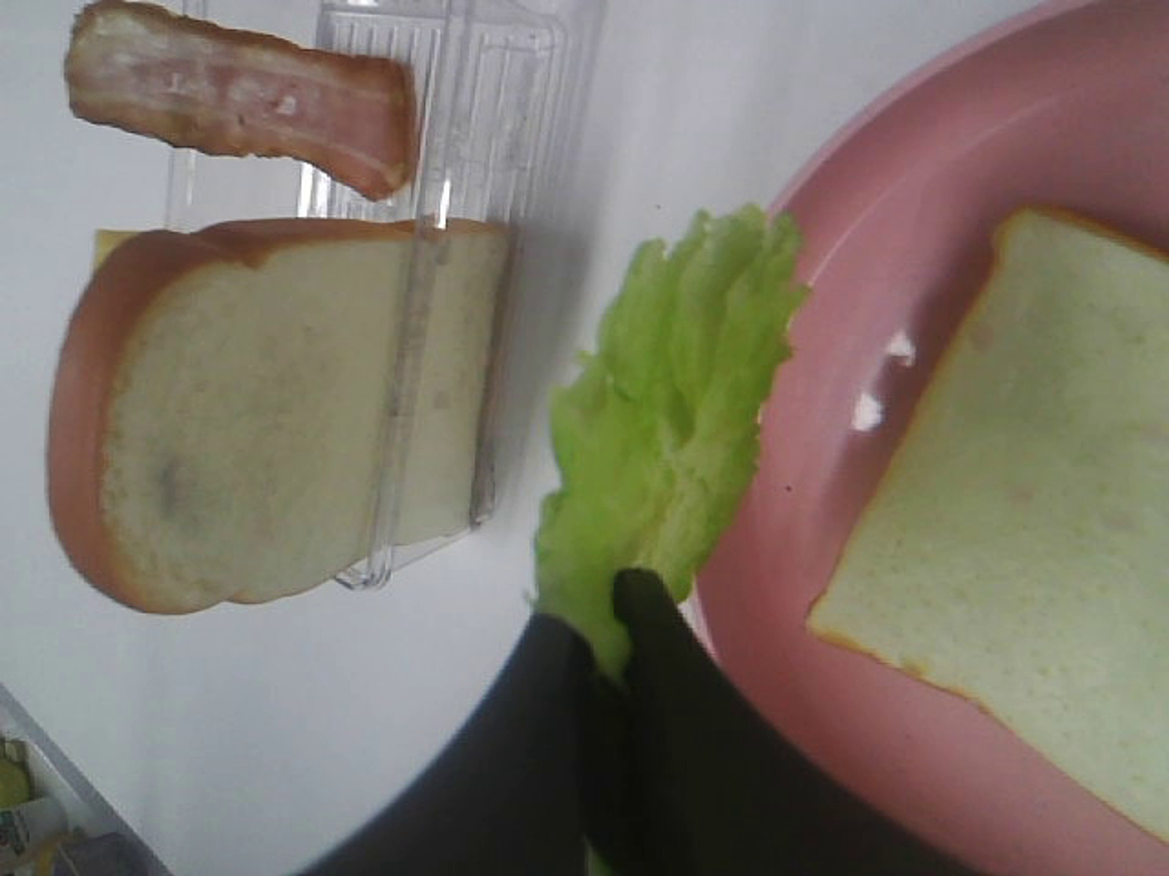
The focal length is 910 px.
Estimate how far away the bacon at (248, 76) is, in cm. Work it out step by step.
Physical span: about 4.3 cm
Edge pixels: (231, 154), (259, 33)
Span in the image = sqrt((259 - 231)^2 + (154 - 33)^2) = 124 px
Distance = focal length * physical span / span in the image = 910 * 4.3 / 124 = 31.6 cm
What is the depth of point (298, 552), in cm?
25.0
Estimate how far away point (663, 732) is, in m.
0.081
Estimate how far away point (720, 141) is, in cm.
25.2
